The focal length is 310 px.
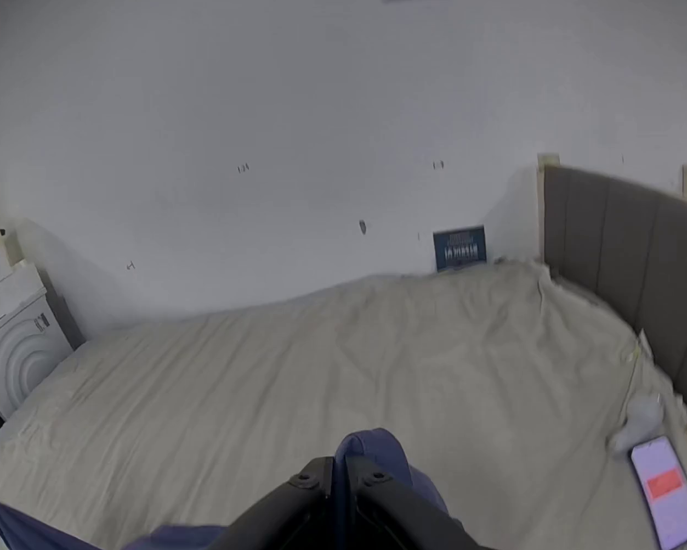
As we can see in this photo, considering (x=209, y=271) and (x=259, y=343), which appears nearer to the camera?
(x=259, y=343)

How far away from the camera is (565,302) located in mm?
595

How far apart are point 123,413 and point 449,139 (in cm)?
120.0

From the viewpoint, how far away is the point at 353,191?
3.208ft

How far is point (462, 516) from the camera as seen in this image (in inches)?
11.02

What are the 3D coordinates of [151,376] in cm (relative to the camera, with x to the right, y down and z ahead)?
(-55.7, 27.2, 75.1)

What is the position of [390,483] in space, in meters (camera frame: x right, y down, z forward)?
(0.014, 0.059, 0.075)

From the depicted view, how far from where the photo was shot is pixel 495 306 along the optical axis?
2.255ft

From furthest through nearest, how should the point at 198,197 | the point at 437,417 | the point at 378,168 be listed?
the point at 198,197 > the point at 378,168 > the point at 437,417

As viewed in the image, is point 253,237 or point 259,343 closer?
point 259,343

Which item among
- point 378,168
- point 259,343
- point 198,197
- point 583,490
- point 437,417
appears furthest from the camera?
point 198,197

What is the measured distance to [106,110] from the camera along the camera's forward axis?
0.90 metres

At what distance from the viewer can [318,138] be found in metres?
0.93

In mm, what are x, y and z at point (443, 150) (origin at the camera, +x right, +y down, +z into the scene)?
(308, -395, 903)

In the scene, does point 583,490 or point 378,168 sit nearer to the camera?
point 583,490

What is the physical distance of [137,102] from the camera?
2.917 ft

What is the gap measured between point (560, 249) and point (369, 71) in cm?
75.5

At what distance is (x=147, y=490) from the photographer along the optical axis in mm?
384

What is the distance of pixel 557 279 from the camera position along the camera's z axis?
27.48 inches

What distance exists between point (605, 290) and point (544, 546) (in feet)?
1.81

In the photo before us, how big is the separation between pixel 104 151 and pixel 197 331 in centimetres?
84.3

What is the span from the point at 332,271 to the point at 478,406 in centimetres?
72.5

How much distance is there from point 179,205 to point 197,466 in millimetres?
911
